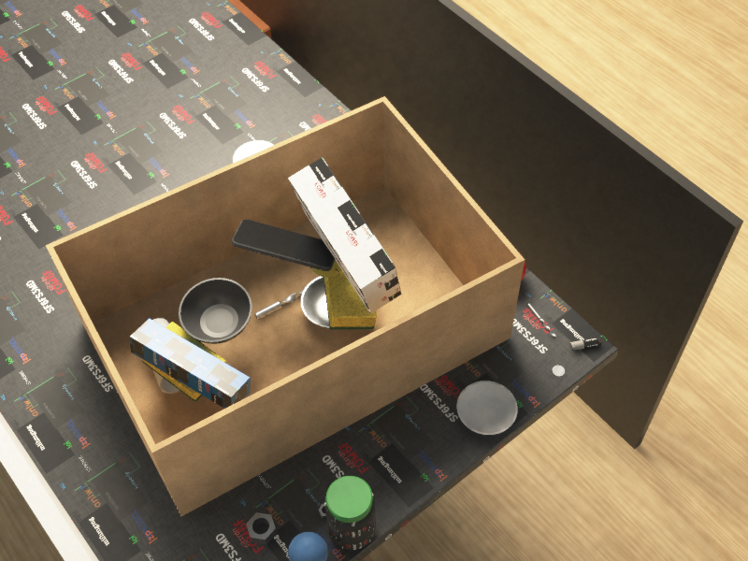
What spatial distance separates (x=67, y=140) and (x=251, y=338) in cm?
60.0

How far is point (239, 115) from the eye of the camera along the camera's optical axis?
1.962 meters

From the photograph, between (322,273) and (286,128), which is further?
(286,128)

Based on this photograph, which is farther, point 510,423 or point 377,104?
point 377,104

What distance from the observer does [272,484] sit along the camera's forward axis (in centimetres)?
151.4

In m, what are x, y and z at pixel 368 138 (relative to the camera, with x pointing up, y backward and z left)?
(0.245, -1.723, 0.009)

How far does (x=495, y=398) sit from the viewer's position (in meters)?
1.587

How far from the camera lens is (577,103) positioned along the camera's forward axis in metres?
1.744

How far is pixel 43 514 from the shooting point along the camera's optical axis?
38.30 inches

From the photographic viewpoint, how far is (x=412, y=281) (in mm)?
1722

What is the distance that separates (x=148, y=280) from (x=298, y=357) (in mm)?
290

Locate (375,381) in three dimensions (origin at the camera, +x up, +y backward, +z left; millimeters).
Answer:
(-152, -1505, -2)

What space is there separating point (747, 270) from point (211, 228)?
1.486 metres

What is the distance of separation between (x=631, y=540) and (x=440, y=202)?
3.098 ft

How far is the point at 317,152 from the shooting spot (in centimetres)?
167.6

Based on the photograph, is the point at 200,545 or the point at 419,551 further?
the point at 419,551

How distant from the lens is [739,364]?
236.7 cm
